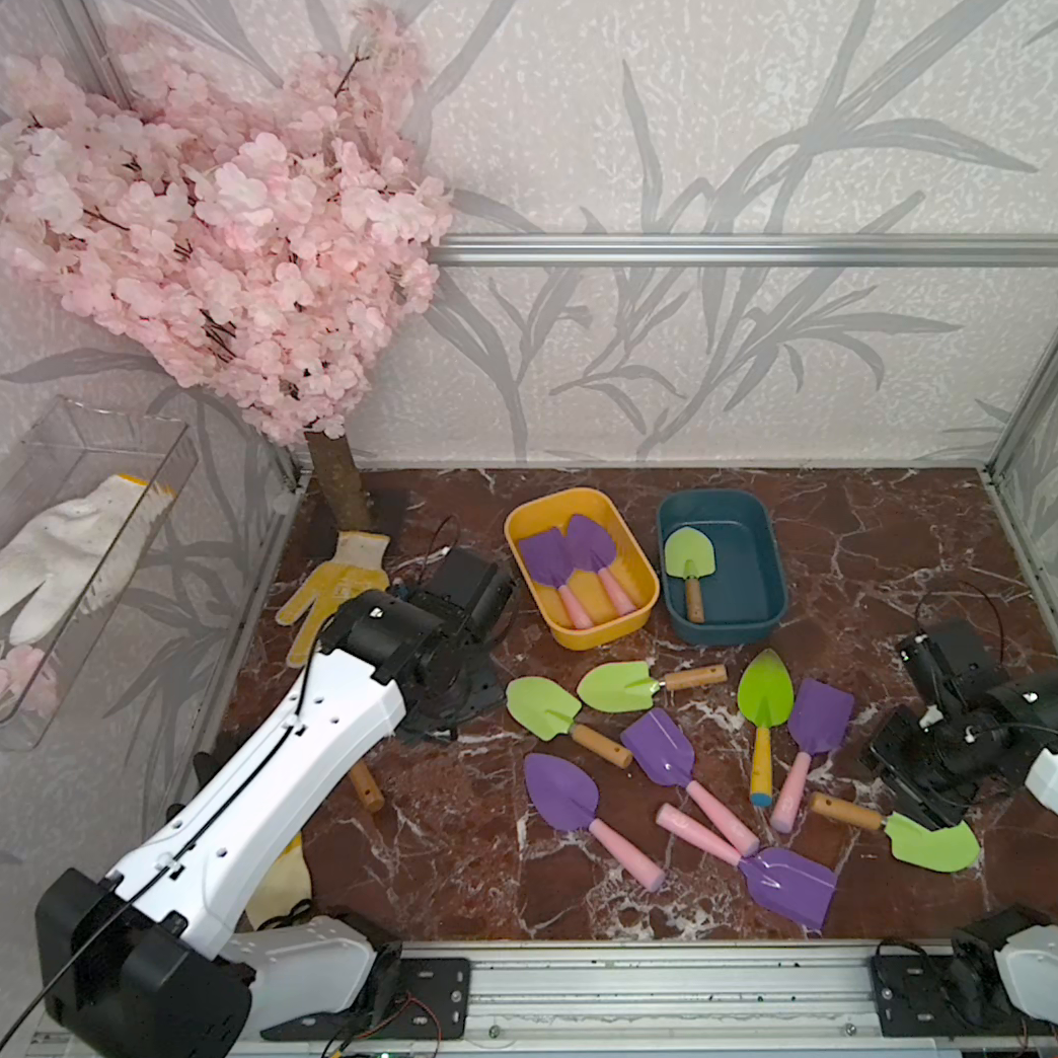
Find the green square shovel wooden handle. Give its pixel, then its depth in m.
(688, 554), 1.108 m
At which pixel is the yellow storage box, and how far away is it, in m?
(591, 581), 1.081 m
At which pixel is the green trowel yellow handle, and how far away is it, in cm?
(764, 691), 96.9 cm
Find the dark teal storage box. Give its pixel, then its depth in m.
(745, 601), 1.046 m
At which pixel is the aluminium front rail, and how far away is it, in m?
(797, 1002), 0.764 m
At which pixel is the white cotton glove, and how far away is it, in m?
(81, 554), 0.704 m
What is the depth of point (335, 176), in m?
0.714
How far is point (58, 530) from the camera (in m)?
0.714
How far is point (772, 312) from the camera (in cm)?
106.3
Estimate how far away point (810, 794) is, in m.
0.873
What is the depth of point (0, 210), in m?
0.683
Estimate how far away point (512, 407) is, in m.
1.191
